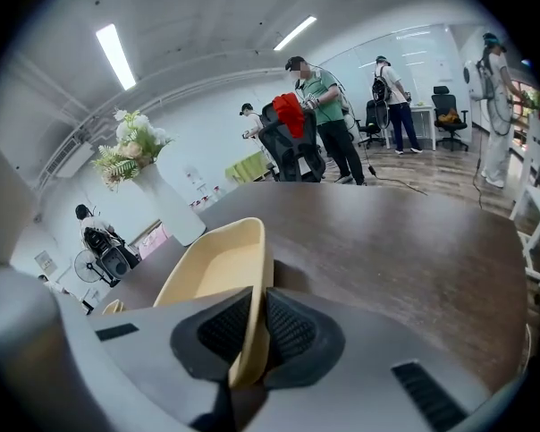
How far away from the viewer does the spot at (191, 167) sit?
A: 2.63 m
B: 1.20 m
A

From where the camera is, is the spot at (358, 247) the more distant one compared to the spot at (228, 97)?
A: No
B: Yes
A

How much more depth does the spot at (333, 171) have than the spot at (282, 245)?
A: 1.44 m
B: 2.94 m
C: 2.06 m
D: 4.19 m
C

Is distance camera to the spot at (364, 109) smaller than 6 m?
A: No
B: Yes
B

What's the camera's distance to the spot at (250, 140)?
A: 5.77 m
B: 3.19 m
C: 10.46 m
B

